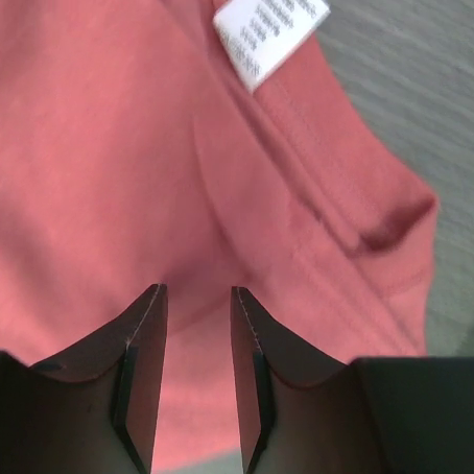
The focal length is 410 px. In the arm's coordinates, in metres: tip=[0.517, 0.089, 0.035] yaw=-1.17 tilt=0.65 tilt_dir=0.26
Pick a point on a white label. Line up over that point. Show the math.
White label: at (270, 33)
Spot straight below the gripper: (195, 290)
Error right in the picture: about 0.025 m
Error up in the picture: about 0.089 m
Picture right, in the arm's axes = (cos(yaw), sin(yaw)) = (cos(-1.17), sin(-1.17)) = (0.390, -0.921)
Picture up, in the arm's axes = (-sin(yaw), cos(yaw)) = (0.921, 0.390)
Move = error right * picture right + error up * picture up = 0.025 * (0.390, -0.921) + 0.089 * (0.921, 0.390) = (0.092, 0.012) m
Target = tip + move = (0.517, 0.089) + (0.092, 0.012) = (0.609, 0.101) m
Distance to move = sqrt(0.092^2 + 0.012^2) = 0.093 m
Lined up to begin with (within 0.02 m)? 0.093 >= 0.02, so no
